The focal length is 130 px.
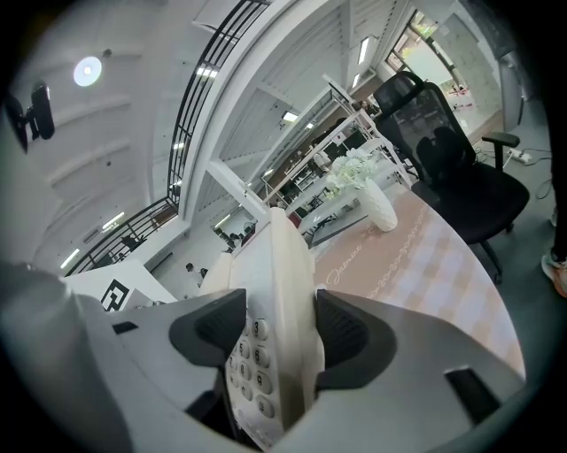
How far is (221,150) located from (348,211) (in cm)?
291.7

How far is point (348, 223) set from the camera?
215.5 cm

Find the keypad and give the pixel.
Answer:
(257, 353)

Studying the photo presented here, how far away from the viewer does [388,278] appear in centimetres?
24.5

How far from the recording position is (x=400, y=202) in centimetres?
36.7

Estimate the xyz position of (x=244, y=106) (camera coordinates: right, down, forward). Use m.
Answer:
(-0.557, -1.662, 1.498)

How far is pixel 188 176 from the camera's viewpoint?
227.3 cm

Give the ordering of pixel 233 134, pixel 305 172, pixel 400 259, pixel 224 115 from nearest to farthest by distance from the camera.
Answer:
1. pixel 400 259
2. pixel 224 115
3. pixel 233 134
4. pixel 305 172

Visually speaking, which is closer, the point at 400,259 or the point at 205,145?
the point at 400,259

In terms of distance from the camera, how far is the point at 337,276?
0.387m

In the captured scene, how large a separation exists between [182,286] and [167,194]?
2849mm

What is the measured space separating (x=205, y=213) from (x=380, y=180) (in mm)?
4870

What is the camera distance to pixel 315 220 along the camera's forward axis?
7.212 ft

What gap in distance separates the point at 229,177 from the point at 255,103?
1.481 m

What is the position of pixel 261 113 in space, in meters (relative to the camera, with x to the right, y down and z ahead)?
(-0.452, -2.312, 2.328)

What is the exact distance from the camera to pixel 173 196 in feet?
11.530

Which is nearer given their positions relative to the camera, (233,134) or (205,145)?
(205,145)

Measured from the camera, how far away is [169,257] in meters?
3.311
